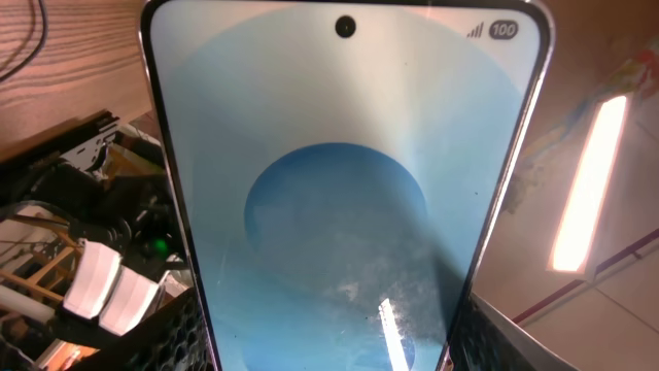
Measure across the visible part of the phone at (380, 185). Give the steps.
Real size ≈ 7.2 cm
Edges: (172, 185), (505, 185)
Size in pixels = 505 − 172 = 333 px
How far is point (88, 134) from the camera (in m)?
0.480
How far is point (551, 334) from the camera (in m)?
2.792
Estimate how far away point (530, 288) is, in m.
3.005
